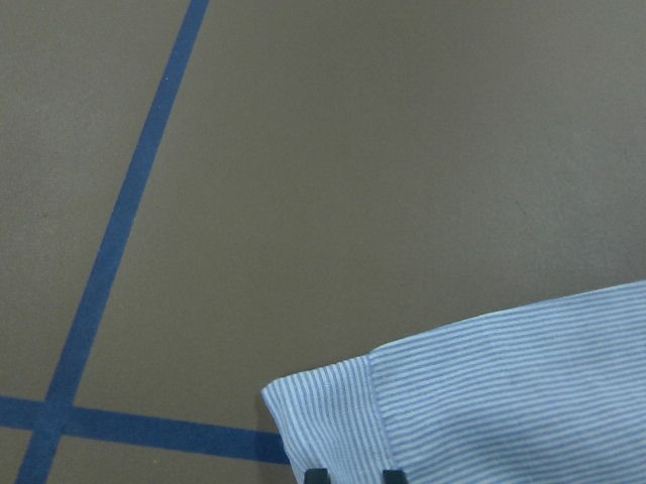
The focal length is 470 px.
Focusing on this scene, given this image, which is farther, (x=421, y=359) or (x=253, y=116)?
(x=253, y=116)

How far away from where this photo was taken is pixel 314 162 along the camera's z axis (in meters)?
0.226

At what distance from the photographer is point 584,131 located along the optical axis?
0.832 ft

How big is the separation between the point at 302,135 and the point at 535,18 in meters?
0.177

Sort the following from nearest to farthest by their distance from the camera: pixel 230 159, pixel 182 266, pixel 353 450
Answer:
pixel 353 450, pixel 182 266, pixel 230 159

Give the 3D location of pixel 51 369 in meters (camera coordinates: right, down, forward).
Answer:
(-0.100, 0.046, 0.173)

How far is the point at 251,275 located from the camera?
197mm

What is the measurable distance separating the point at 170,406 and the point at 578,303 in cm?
17.5

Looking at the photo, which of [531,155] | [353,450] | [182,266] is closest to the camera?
[353,450]

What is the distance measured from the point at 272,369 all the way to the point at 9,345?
0.323 feet

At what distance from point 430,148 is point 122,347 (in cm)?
16.8

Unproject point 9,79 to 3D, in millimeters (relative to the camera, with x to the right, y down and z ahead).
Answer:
(-153, -81, 228)

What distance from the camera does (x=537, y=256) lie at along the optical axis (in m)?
0.216

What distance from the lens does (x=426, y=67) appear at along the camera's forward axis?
262mm

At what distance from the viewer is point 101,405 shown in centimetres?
17.0

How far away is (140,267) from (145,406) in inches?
2.19

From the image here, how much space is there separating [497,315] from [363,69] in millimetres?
147

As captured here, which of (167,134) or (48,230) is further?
(167,134)

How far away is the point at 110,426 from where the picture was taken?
16.7 centimetres

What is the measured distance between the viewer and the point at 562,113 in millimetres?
257

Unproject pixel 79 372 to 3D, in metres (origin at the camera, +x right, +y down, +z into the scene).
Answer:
(-0.090, 0.047, 0.174)

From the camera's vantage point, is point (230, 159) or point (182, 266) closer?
point (182, 266)

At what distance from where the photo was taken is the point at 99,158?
0.214m
